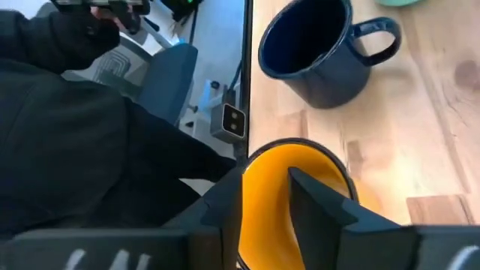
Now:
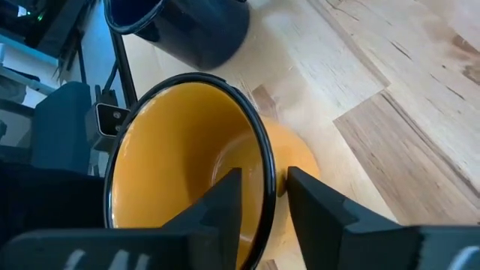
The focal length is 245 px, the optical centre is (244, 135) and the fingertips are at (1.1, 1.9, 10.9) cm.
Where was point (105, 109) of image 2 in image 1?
[228, 110]
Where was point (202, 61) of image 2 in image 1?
[312, 100]
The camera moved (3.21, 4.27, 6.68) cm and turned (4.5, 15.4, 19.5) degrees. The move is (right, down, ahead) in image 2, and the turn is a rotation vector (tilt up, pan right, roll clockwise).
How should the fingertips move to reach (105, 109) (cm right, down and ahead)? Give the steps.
In image 1: (228, 110)
Lens distortion: small
Corrected for the turn = (228, 110) rotated by (-4.5, -15.4, -19.5) degrees = (156, 147)
Disparity in x = 156 - 105 = 51 px
Pixels from centre = 156 - 244 = -88 px
Depth = (focal length × move right - pixels from centre × move ahead) / disparity = (245 × 3.21 - (-88) × 6.68) / 51 = (786.45 - (-587.84)) / 51 = 1374.29 / 51 = 26.9 cm
Right of the camera = (x - centre x) × depth / focal length = (105 - 244) × 26.9 / 245 = -15.3 cm
Down from the camera = (y - centre y) × depth / focal length = (109 - 135) × 26.9 / 245 = -2.9 cm
Offset = (right, down, depth) - fingertips = (-15.3, -2.9, 26.9) - (1.1, 1.9, 10.9) = (-16.4, -4.8, 16.0) cm
If I closed now, would that point be between the fingertips? no
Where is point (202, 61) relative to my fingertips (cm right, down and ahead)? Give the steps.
In image 1: (312, 100)
Lens distortion: small
Corrected for the turn = (312, 100) rotated by (-4.5, -15.4, -19.5) degrees = (234, 111)
Disparity in y = 111 - 61 = 50 px
Pixels from centre = 111 - 135 = -24 px
Depth = (focal length × move down - pixels from centre × move ahead) / disparity = (245 × 4.27 - (-24) × 6.68) / 50 = (1046.15 - (-160.32)) / 50 = 1206.47 / 50 = 24.1 cm
Right of the camera = (x - centre x) × depth / focal length = (202 - 244) × 24.1 / 245 = -4.1 cm
Down from the camera = (y - centre y) × depth / focal length = (61 - 135) × 24.1 / 245 = -7.3 cm
Offset = (right, down, depth) - fingertips = (-4.1, -7.3, 24.1) - (1.1, 1.9, 10.9) = (-5.2, -9.2, 13.2) cm
If I closed now, would that point be between the fingertips? no
